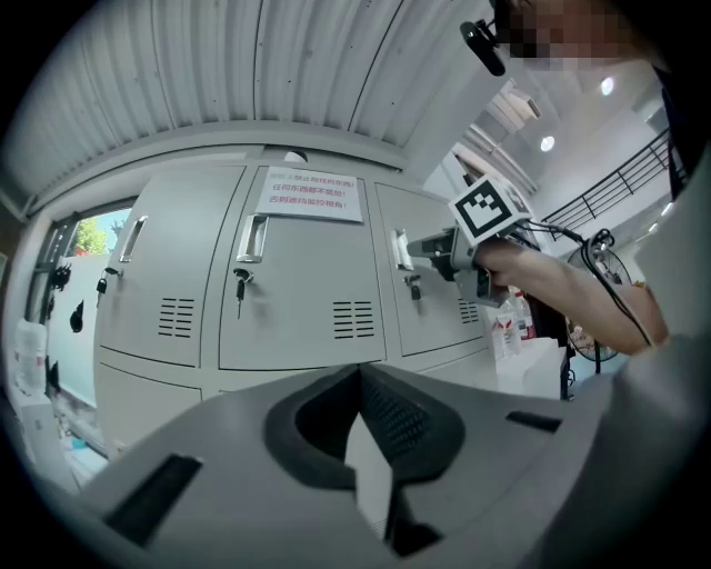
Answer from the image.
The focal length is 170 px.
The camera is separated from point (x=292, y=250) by 27.7 cm.
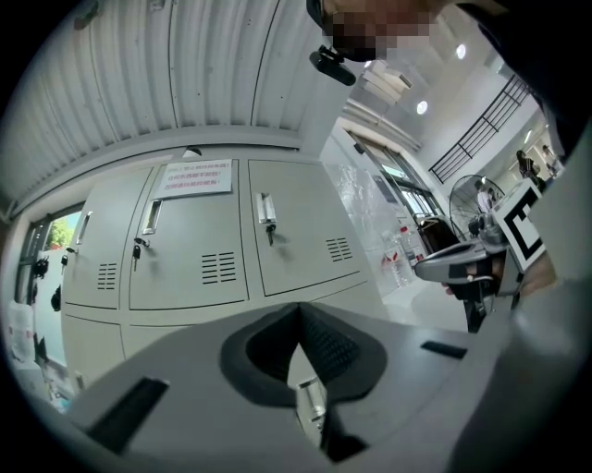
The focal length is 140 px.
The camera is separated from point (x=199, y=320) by 20.0 cm.
